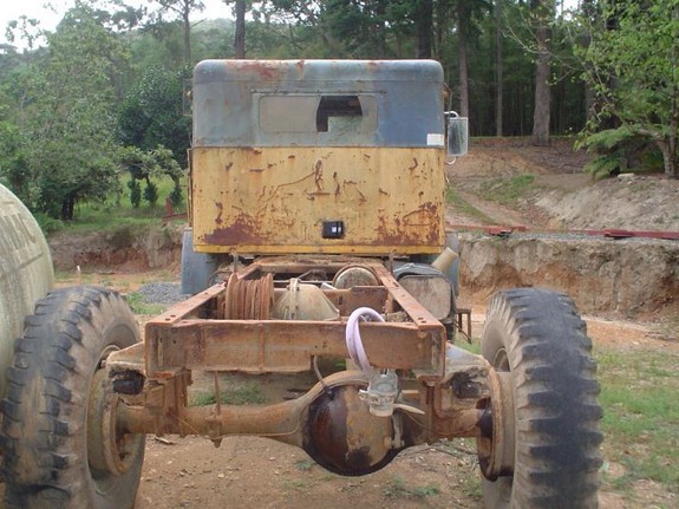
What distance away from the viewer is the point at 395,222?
235 inches

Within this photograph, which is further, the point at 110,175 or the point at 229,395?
the point at 110,175

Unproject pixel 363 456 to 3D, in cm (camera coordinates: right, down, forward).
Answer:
(10, 86, 335)

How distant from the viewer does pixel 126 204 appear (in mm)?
26521

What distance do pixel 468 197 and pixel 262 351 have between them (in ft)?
68.7

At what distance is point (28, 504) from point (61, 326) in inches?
29.8

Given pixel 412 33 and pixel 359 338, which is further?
pixel 412 33

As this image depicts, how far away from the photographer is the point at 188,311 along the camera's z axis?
3654 millimetres

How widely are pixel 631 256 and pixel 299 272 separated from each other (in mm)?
9386

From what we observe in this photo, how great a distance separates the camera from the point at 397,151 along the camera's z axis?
5992 millimetres

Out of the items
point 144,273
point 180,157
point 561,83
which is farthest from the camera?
point 561,83

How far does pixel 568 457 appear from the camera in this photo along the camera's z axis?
128 inches

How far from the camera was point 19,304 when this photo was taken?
424 cm

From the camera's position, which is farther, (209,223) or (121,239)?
(121,239)

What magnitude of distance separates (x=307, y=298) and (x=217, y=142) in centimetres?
216

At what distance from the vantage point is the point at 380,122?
604cm

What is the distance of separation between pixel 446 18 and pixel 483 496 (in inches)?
1141

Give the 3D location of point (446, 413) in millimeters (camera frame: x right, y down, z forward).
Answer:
(472, 700, 3474)

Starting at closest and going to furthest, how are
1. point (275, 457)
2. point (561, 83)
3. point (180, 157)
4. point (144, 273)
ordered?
point (275, 457), point (144, 273), point (180, 157), point (561, 83)

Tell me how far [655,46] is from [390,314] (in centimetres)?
1553

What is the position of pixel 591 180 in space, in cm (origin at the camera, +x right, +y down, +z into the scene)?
(694, -205, 2189)

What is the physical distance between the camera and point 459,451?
5458 millimetres

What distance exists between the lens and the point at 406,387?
171 inches
